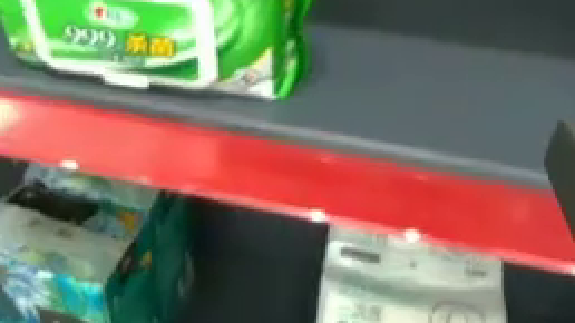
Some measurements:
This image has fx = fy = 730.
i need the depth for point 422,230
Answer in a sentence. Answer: Seen from the camera, point 422,230 lies at a depth of 0.398 m.
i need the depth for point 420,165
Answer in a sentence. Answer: Seen from the camera, point 420,165 lies at a depth of 0.392 m.
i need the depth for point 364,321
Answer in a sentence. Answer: Seen from the camera, point 364,321 lies at a depth of 0.666 m.
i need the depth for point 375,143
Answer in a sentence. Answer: Seen from the camera, point 375,143 lies at a depth of 0.397 m.
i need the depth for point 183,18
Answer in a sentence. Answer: Seen from the camera, point 183,18 lies at a depth of 0.387 m.
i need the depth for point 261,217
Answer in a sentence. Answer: Seen from the camera, point 261,217 lies at a depth of 0.781 m.
